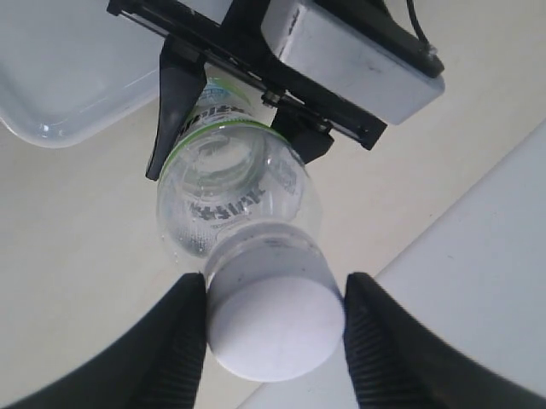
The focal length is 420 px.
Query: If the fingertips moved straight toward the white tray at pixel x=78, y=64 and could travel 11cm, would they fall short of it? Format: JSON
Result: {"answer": true}
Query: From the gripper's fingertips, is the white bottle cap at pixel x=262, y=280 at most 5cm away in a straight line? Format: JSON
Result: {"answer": true}
